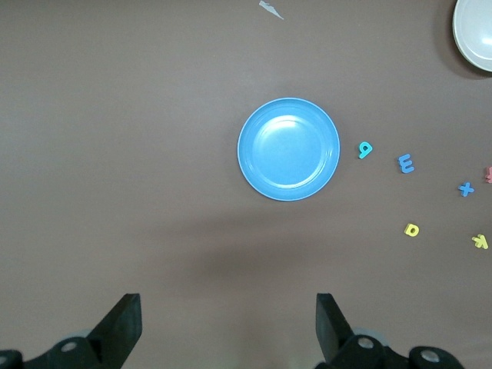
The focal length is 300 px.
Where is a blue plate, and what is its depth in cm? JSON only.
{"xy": [289, 141], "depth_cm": 58.5}
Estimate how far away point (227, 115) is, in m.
0.583
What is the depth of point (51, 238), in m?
0.612
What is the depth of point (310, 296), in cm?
64.0
